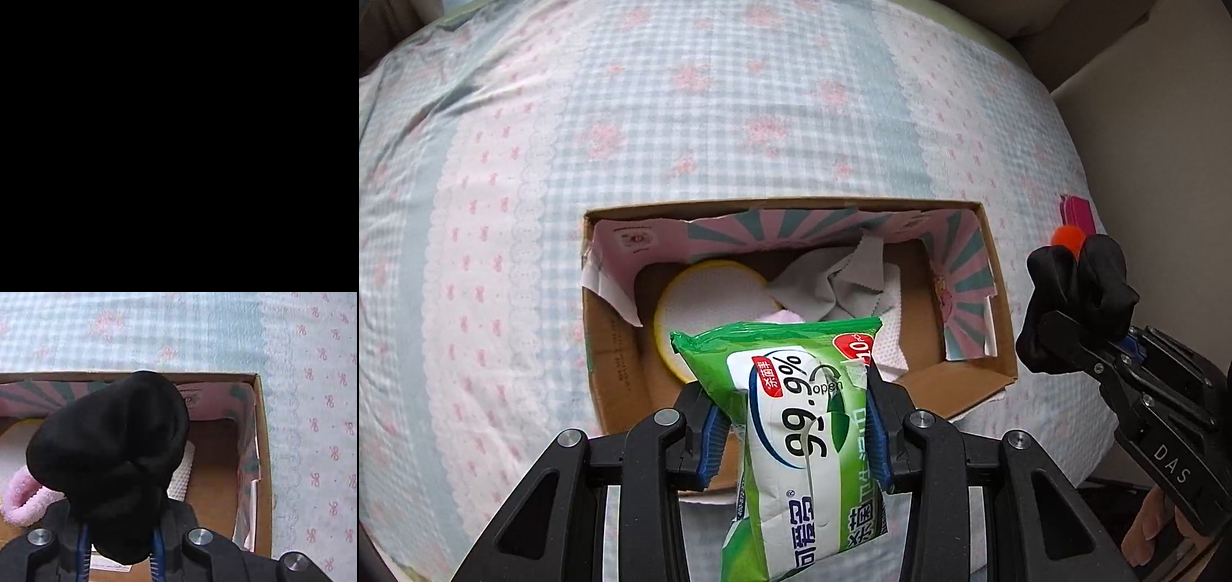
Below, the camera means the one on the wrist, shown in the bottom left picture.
1. How far is the black sock at [116, 446] from me, looking through this camera? I need it in inches. A rough figure will do.
3
2. Which one is deeper in the image, point [354, 444] or point [128, 442]?
point [354, 444]
3. How far is point [218, 464] from where the picture was taken? I need it in inches. A rough figure will do.
13
4. the camera and point [158, 307] less than 10 inches apart?
No
5. Quick one: depth of point [153, 391]? I need it in inches. A rough figure will do.
4
6. Depth to point [238, 460], please. I need it in inches. A rough figure will do.
13
7. i need the depth for point [274, 330]
I need it in inches. A rough figure will do.
15
